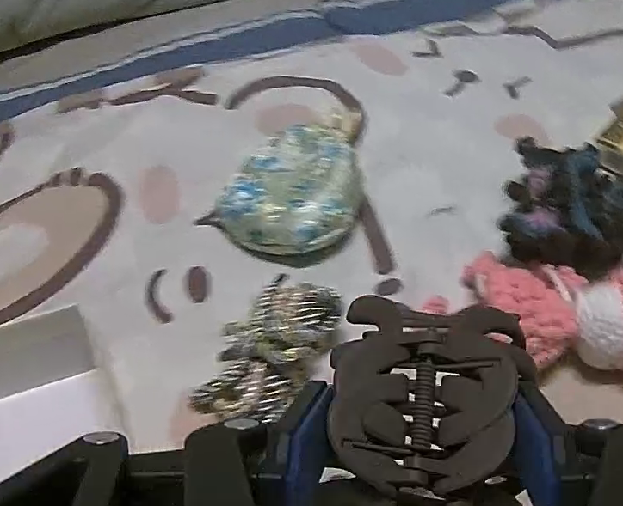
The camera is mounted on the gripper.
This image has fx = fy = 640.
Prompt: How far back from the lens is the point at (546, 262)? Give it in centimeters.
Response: 33.0 centimeters

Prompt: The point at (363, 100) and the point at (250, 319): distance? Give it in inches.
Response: 8.1 inches

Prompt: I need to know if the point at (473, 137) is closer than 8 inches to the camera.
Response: No

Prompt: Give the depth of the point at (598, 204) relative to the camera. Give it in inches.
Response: 12.8 inches

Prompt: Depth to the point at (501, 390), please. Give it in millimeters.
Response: 141 millimeters

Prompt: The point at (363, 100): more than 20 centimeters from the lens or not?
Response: Yes

